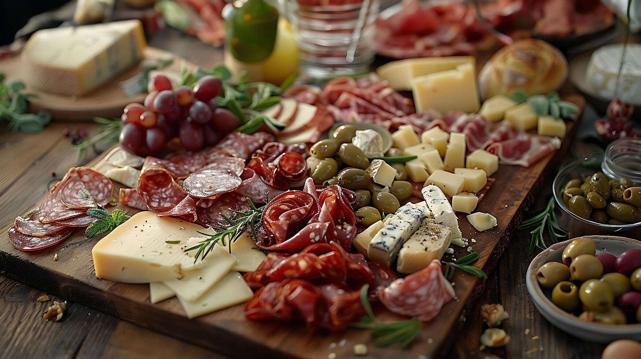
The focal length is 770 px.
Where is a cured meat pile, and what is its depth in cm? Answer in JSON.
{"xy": [63, 210], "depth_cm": 73.2}
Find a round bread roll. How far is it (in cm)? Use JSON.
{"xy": [523, 69], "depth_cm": 89.9}
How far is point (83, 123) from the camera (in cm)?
93.6
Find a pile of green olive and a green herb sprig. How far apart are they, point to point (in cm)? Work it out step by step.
Pile of green olive: pixel (356, 177), depth ~ 73.4 cm
Green herb sprig: pixel (386, 328), depth ~ 60.8 cm
Gap in the image plane ~ 12.1 cm
Depth gap = 73.4 - 60.8 = 12.6 cm
Straight-line distance = sqrt(gap in the image plane**2 + depth gap**2) = sqrt(12.1**2 + 12.6**2) = 17.5 cm
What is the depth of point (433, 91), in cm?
90.1
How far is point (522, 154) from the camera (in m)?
0.82
